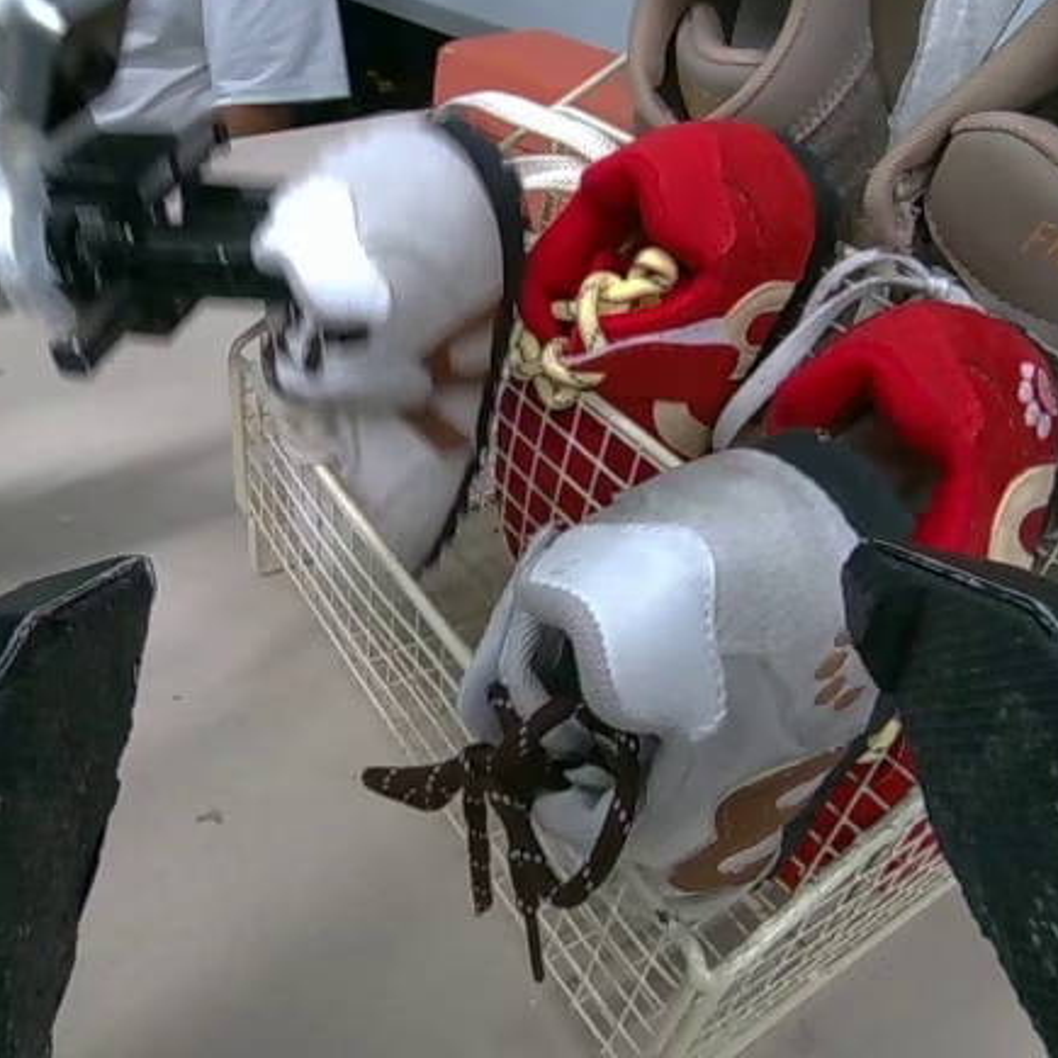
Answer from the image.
Of the large tan shoe near column 1049, row 176 or the red shoe near column 694, row 237, which one would someone be wrong to call the one on the left in this photo? the large tan shoe
Trimming a strip off just one side edge, which side, right or left, would you crop to cut out the large tan shoe near column 1049, row 176 but keep the red shoe near column 694, row 237? right
